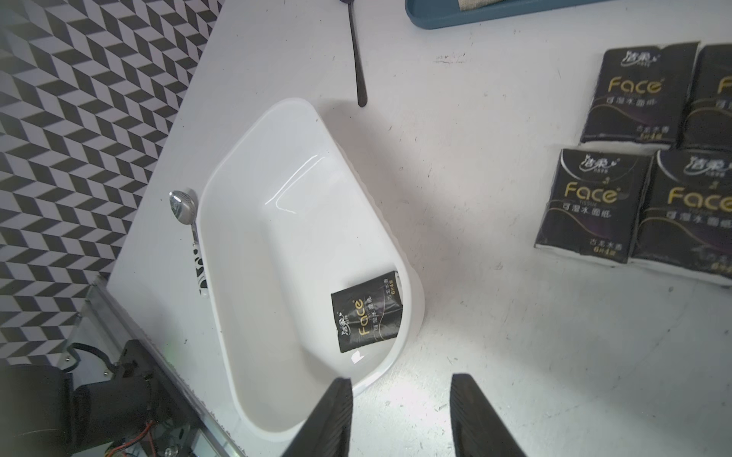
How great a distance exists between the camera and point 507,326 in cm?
17.6

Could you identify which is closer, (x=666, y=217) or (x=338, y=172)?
(x=666, y=217)

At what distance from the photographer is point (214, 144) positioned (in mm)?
380

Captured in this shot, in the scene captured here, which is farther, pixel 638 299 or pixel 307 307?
pixel 307 307

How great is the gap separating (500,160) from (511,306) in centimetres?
10.3

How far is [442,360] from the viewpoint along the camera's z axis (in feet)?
0.620

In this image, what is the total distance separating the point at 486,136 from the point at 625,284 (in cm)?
13.2

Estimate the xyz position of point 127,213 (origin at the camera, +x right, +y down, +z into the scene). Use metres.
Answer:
(-0.466, -0.042, 0.466)

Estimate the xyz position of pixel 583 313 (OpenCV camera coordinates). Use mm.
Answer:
(127, 44, 161)

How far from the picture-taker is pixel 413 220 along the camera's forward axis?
0.219 metres

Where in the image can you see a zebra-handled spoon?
(183, 207)

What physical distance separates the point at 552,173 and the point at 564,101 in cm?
5.3

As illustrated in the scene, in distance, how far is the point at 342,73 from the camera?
0.289 metres

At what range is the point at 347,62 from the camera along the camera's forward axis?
289 millimetres

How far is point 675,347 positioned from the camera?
0.142 metres

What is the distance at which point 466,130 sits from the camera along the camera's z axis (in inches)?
8.47

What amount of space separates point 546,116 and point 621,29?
0.248 feet

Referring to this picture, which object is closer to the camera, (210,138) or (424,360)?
(424,360)
